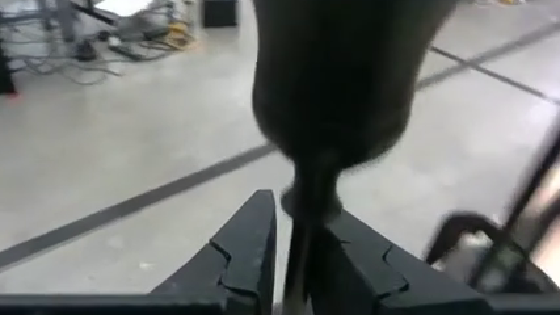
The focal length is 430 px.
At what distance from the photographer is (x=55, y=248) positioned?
138.0 cm

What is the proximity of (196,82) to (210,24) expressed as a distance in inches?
30.11

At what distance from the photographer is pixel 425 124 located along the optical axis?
2.14 meters

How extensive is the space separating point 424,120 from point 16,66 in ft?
7.19

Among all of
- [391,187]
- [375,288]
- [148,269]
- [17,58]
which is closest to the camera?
[375,288]

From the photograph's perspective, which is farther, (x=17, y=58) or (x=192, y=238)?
(x=17, y=58)

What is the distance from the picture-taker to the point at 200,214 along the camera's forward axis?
5.127 feet

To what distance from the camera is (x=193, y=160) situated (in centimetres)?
179.4

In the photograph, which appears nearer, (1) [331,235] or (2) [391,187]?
(1) [331,235]

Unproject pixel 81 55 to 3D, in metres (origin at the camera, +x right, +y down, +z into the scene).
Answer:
(-1.166, -0.596, 2.384)

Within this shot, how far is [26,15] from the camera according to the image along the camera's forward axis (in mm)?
2215

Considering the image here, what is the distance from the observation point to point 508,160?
1970mm

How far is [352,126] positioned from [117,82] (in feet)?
7.89

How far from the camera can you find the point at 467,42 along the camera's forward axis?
3.03 metres

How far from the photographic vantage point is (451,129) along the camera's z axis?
2.13 m

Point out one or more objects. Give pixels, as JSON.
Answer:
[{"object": "black candle stick holder", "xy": [344, 38]}]

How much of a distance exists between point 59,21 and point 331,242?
268.0cm

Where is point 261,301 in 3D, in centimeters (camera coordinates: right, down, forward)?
(-0.3, 2.1, 6.4)
